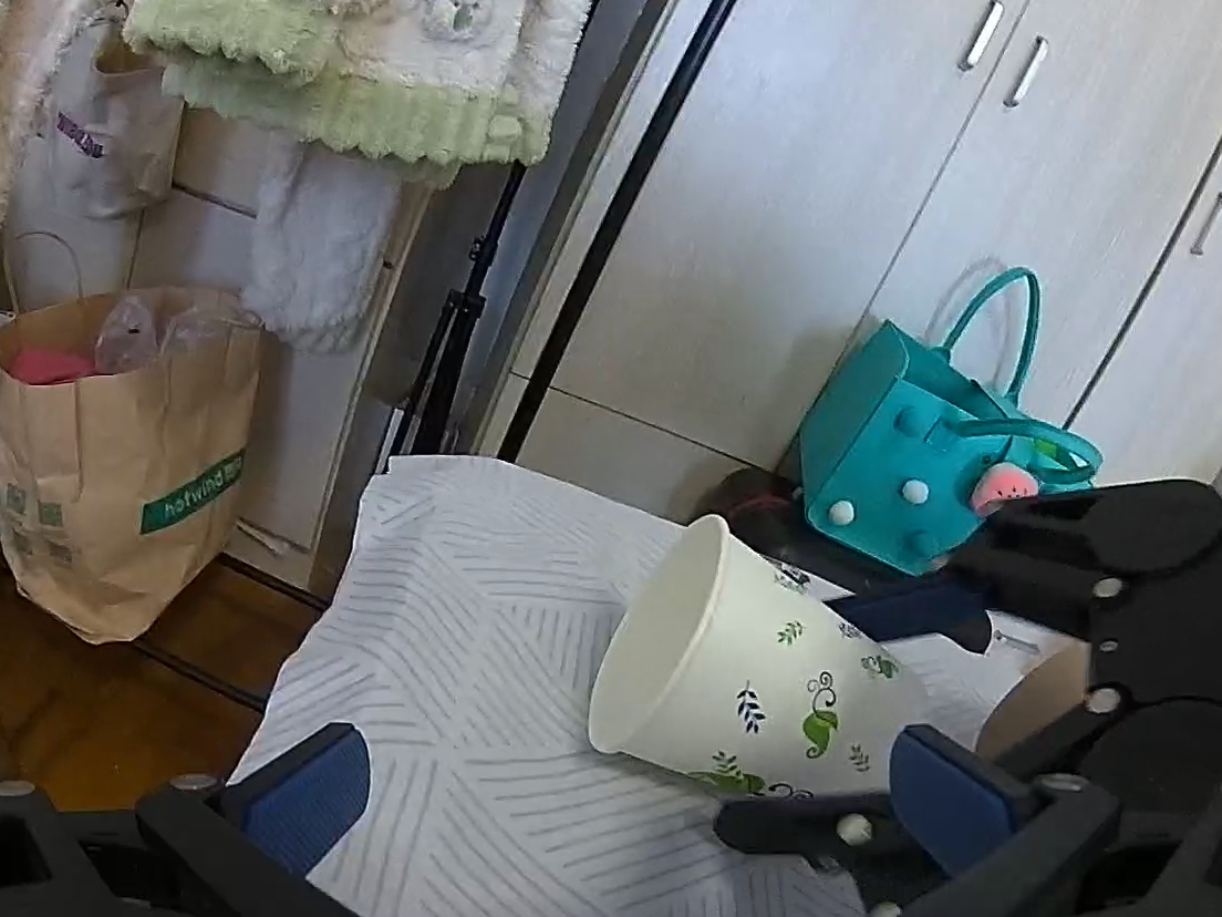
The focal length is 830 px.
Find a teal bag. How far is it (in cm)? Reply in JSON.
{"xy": [899, 436], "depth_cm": 76.8}
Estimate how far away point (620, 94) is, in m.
0.76
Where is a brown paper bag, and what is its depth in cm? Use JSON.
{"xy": [112, 472], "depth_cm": 69.0}
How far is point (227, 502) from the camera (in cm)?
90.0
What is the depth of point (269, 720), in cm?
17.7
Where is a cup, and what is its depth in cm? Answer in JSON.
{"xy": [733, 682], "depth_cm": 19.2}
